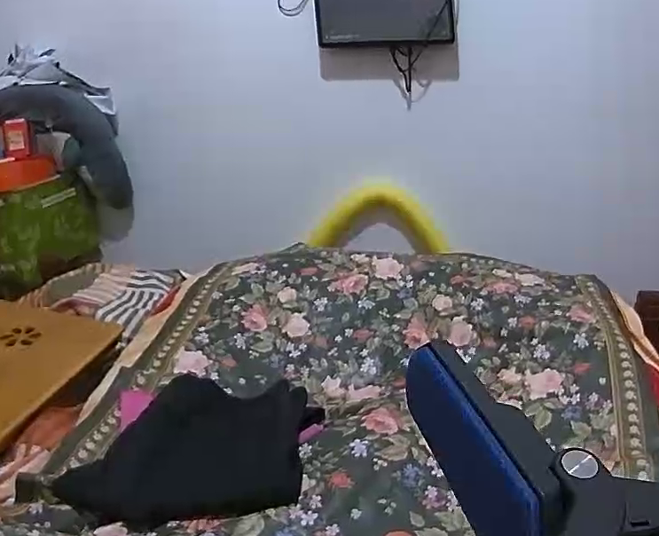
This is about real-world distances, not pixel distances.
Compute the norm of the vector from the spot at pixel (122,98) to the spot at pixel (365,328). Approx. 133.0 cm
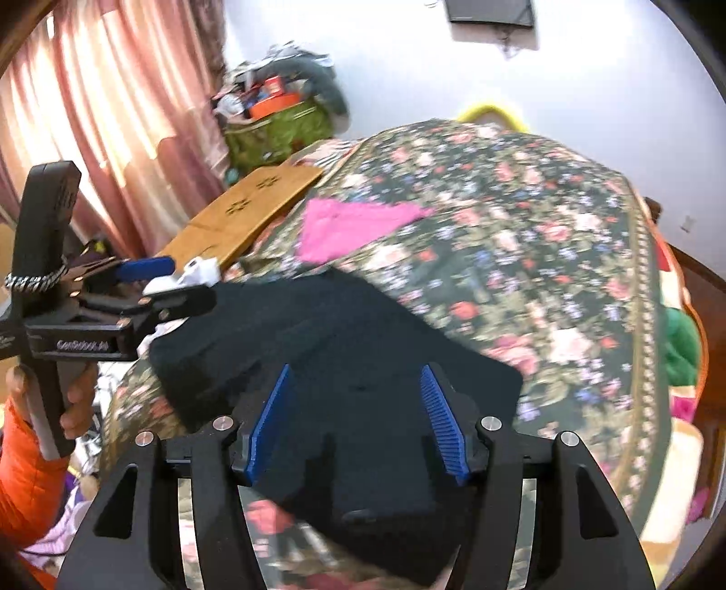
Compute the norm of the vector from the spot at pixel (281,515) to the spot at pixel (385,64). Approx. 172.4 cm
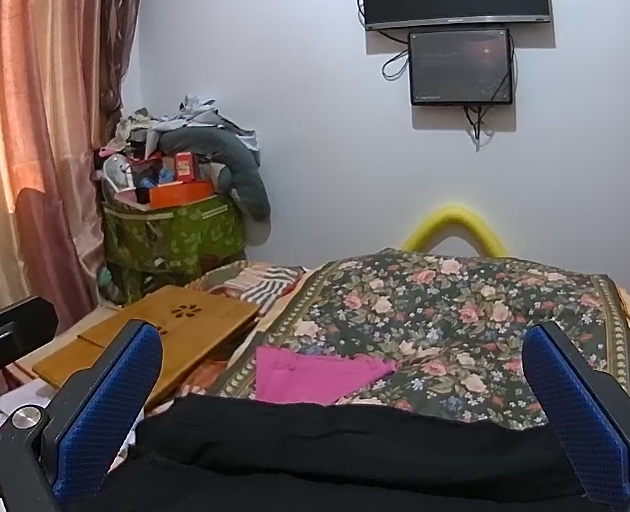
Compute the norm of the vector from the spot at pixel (298,111) to the spot at pixel (138,15). Approx. 122.3 cm
